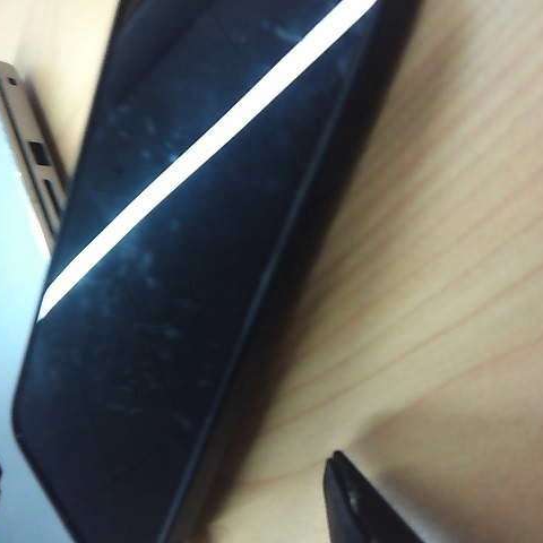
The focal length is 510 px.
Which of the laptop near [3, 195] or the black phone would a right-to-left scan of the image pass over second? the laptop
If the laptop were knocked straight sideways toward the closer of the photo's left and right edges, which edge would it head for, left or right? left
